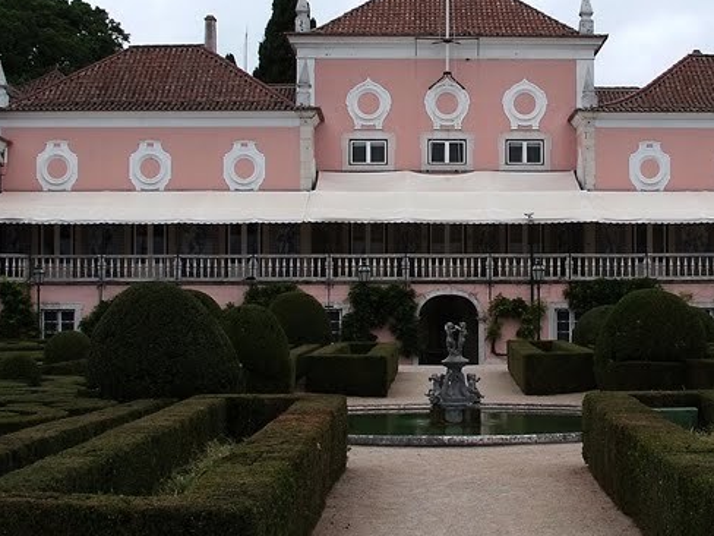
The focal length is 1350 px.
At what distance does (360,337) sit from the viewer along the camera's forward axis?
95.5 ft

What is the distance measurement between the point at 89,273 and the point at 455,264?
8.31 meters

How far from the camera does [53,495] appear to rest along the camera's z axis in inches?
277

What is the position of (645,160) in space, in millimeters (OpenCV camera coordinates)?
(7109, -2637, 32805)

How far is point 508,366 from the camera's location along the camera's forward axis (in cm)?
2658

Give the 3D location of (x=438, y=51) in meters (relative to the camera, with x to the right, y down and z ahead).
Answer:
(2.04, -5.44, 33.79)

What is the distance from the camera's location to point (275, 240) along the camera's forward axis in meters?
32.6

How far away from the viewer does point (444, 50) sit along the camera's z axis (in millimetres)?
33781

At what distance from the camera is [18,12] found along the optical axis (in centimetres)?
4997

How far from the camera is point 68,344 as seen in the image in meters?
19.4

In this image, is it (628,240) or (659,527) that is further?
(628,240)

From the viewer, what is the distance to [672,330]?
61.0 feet

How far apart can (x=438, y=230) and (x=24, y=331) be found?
9.74m

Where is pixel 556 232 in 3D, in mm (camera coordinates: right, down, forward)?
(4769, -851, 32057)

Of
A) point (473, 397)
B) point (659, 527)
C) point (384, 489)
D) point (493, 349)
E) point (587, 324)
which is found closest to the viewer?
point (659, 527)

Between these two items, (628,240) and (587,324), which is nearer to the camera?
(587,324)

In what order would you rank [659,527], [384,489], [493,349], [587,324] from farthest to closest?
1. [493,349]
2. [587,324]
3. [384,489]
4. [659,527]

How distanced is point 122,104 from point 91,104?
74 centimetres

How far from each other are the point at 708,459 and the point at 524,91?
85.6 feet

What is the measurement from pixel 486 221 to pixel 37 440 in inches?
831

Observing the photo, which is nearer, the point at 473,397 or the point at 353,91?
the point at 473,397

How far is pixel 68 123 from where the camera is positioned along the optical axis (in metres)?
33.3

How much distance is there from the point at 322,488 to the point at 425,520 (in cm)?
83
